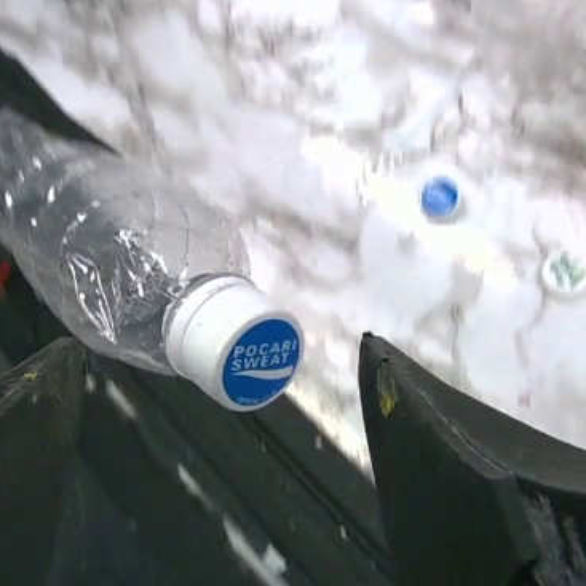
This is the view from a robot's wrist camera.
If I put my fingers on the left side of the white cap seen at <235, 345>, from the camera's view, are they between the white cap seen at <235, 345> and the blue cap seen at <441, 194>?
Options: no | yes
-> no
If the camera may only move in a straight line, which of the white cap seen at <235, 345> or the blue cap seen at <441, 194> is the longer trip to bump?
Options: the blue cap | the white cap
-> the blue cap
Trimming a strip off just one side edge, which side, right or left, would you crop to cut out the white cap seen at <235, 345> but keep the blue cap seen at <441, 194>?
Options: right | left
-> left
